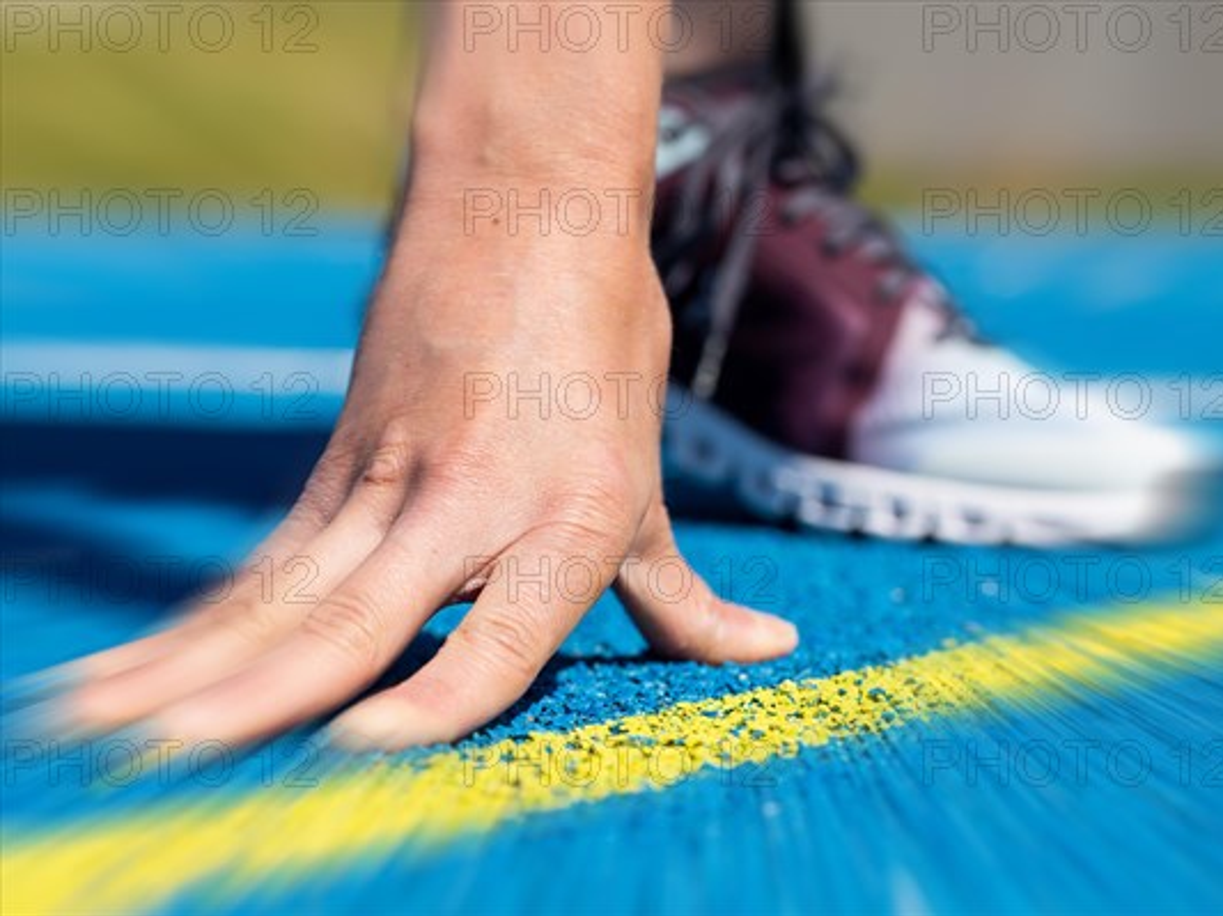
**For a 0.05m opening, is the athletic shoe at <866, 359> narrow enough? True or false?**
false

